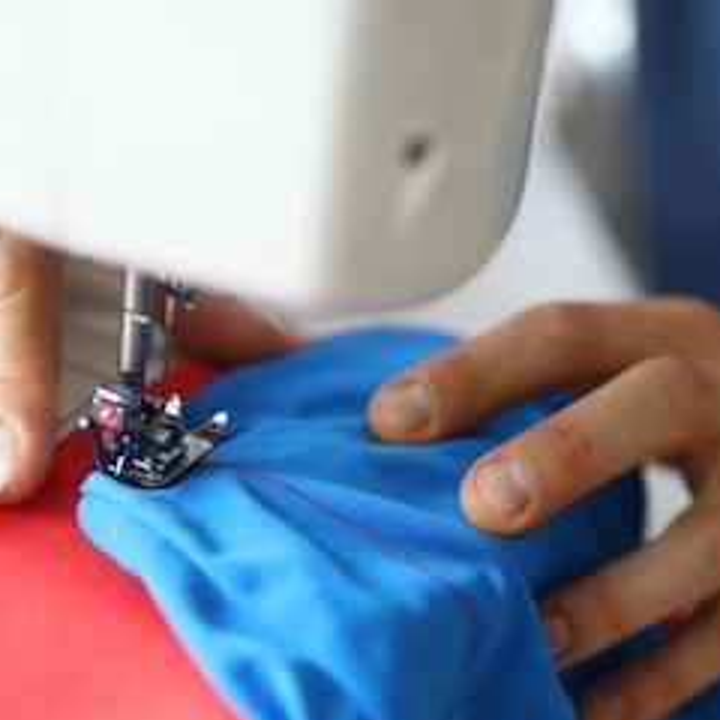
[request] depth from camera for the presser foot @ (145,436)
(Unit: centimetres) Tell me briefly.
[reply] The z-distance from the camera to the presser foot @ (145,436) is 63.4 centimetres.
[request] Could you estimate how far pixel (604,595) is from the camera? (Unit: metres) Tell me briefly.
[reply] The distance from the camera to pixel (604,595) is 0.683 metres.
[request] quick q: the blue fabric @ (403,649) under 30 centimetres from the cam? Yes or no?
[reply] no
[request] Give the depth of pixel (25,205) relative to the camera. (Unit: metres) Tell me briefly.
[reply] In this image, the depth of pixel (25,205) is roughly 0.586 metres.
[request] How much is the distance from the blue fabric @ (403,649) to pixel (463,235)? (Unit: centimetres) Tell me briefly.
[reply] Between the blue fabric @ (403,649) and pixel (463,235), the distance is 9.2 centimetres.
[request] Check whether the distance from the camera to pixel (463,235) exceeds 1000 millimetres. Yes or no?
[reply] no
